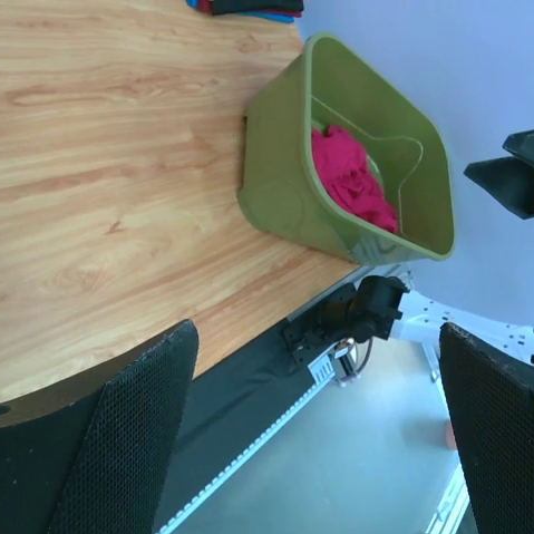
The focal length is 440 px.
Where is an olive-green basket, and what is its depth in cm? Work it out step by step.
Pixel: (328, 88)
Edge pixels: (257, 96), (437, 259)
Apparent span = sqrt((437 - 257)**2 + (259 - 96)**2) = 243 px
True span ~ 37.4 cm
Distance from the camera = focal length * true span / apparent span = 440 * 37.4 / 243 = 67.7 cm
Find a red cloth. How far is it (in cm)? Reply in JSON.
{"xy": [346, 175], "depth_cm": 75.8}
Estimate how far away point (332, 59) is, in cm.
64.6
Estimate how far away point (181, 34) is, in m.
0.62
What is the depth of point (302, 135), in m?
0.52
